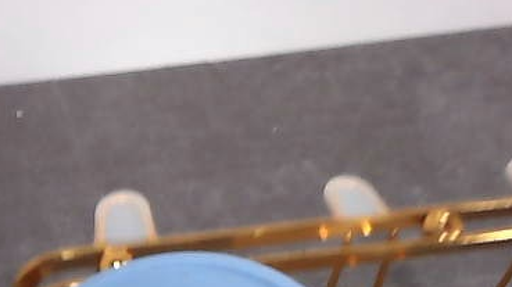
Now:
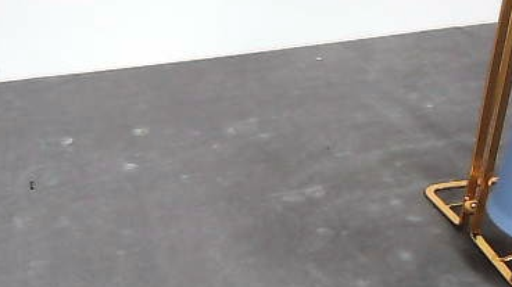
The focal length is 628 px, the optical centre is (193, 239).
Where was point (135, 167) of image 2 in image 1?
out of view
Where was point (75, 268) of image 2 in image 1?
out of view
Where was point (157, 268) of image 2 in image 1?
out of view
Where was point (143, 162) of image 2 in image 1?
out of view
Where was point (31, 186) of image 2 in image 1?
out of view
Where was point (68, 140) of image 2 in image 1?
out of view
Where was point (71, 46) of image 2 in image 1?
out of view
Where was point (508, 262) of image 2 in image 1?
out of view
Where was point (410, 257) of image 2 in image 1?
out of view
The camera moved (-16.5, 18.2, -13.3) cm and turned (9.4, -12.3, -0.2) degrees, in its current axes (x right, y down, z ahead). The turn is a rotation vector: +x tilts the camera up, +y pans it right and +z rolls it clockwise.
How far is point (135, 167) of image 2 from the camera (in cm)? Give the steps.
Same point in image 1: out of view, so can't triangulate
Estimated depth ≈ 49.6 cm
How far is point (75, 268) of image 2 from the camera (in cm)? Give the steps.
Same point in image 1: out of view, so can't triangulate
Estimated depth ≈ 38.2 cm
